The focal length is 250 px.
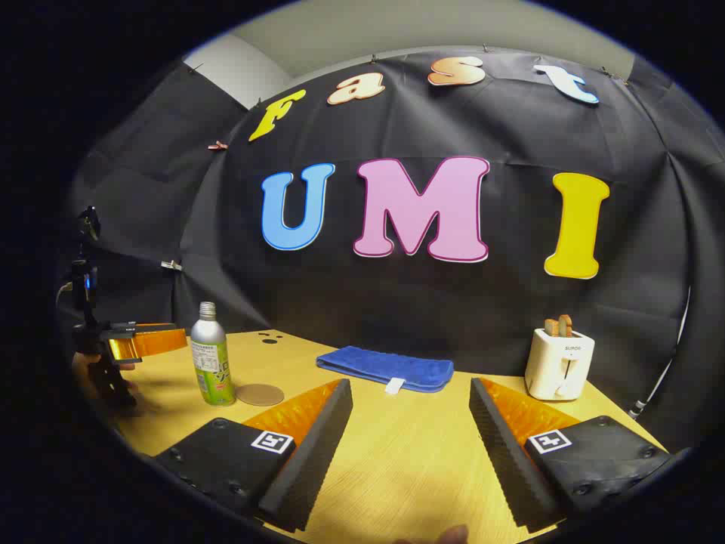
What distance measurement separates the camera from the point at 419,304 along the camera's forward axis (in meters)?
0.629

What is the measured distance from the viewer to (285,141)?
2.914ft

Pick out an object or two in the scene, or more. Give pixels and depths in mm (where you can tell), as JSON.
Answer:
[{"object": "bottle", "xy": [212, 355]}, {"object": "table", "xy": [411, 468]}, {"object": "folded blue cloth", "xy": [386, 369], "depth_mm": 579}, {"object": "white toaster", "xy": [556, 363], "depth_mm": 315}, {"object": "coaster", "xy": [259, 394], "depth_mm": 392}]

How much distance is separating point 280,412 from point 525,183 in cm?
64.1

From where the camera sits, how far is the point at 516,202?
46.9 centimetres

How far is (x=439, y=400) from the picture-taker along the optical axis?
1.400 feet

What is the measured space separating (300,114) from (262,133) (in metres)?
0.279

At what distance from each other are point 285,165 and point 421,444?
1058 millimetres

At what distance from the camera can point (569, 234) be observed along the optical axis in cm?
39.3

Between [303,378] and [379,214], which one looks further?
[379,214]

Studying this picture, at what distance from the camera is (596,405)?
0.771 ft

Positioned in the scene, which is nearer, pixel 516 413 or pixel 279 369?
pixel 516 413

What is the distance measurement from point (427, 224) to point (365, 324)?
375mm

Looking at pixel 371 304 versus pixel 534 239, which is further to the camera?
pixel 371 304

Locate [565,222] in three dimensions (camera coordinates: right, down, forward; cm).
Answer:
(44.9, -13.6, 39.7)

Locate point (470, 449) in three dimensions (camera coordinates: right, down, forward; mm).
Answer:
(139, 300, 238)

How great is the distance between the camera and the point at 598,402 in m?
0.243

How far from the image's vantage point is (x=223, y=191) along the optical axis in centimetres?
111.3
